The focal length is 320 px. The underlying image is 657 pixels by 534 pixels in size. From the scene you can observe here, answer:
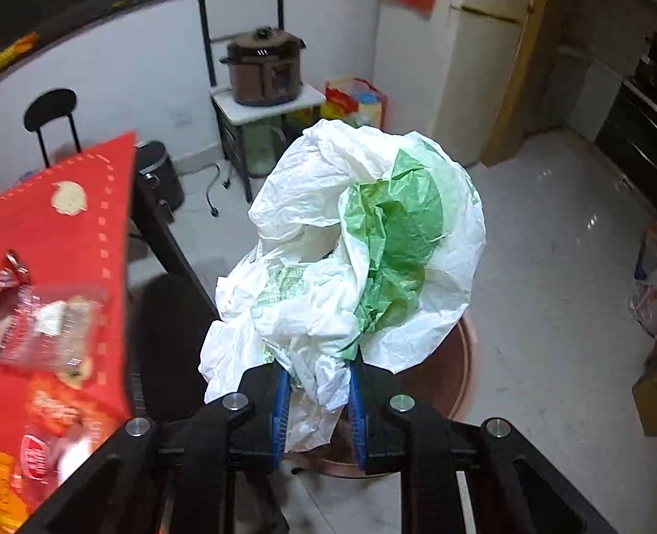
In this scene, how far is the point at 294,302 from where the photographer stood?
0.116 m

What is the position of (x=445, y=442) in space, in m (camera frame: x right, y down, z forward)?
(0.027, 0.040, 0.063)

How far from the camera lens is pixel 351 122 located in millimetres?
1327

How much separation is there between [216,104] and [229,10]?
0.436 metres

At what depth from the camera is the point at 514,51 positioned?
3.384ft

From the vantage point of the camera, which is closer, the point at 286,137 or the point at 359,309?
the point at 359,309

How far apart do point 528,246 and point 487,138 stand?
620 millimetres

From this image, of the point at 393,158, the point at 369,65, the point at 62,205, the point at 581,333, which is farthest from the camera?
the point at 369,65

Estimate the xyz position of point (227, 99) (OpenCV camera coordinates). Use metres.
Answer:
(-0.395, -0.664, 1.110)

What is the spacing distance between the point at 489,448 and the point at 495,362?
1135mm

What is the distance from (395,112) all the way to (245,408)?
1579 mm

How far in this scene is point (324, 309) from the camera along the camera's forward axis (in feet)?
0.366

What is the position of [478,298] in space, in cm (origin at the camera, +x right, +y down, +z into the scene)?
(57.9, 12.4, 114.7)

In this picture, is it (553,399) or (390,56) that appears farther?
(390,56)

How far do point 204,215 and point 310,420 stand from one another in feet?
4.420

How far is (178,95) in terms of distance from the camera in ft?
3.798

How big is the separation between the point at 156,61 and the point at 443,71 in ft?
3.765

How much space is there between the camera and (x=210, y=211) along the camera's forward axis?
1331 millimetres

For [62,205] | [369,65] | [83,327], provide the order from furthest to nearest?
[369,65] → [62,205] → [83,327]

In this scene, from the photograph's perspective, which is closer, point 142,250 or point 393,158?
point 393,158

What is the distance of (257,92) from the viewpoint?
0.991 meters

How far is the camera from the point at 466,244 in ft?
0.441

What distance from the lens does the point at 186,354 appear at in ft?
0.921
